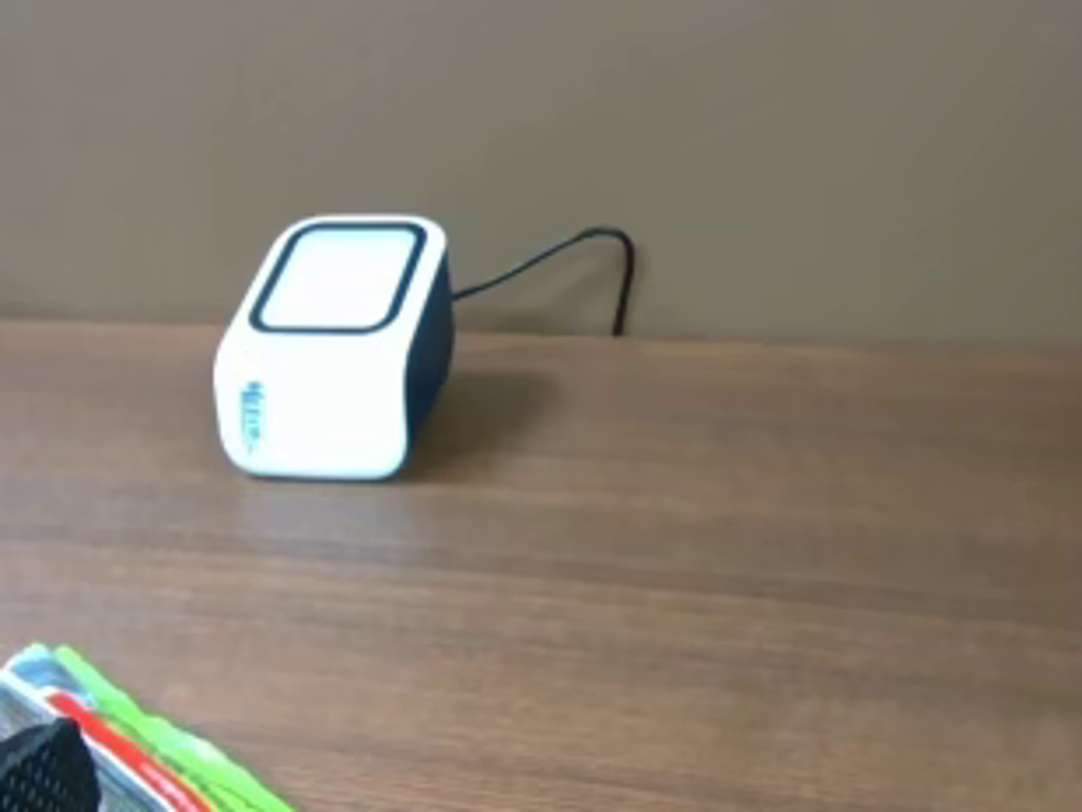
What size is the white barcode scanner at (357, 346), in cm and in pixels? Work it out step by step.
Real size ≈ 10.2 cm
Endpoints: (222, 346), (449, 346)
Size in the image = 449 - 222 = 227 px
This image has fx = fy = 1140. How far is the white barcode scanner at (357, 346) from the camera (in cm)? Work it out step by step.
Distance from the camera = focal length · real size / size in the image = 1140 · 10.2 / 227 = 51.2 cm
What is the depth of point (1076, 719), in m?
0.358
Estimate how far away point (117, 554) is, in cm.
46.7
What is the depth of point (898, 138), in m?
0.574
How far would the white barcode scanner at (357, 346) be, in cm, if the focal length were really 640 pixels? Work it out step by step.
Distance from the camera = focal length · real size / size in the image = 640 · 10.2 / 227 = 28.8 cm
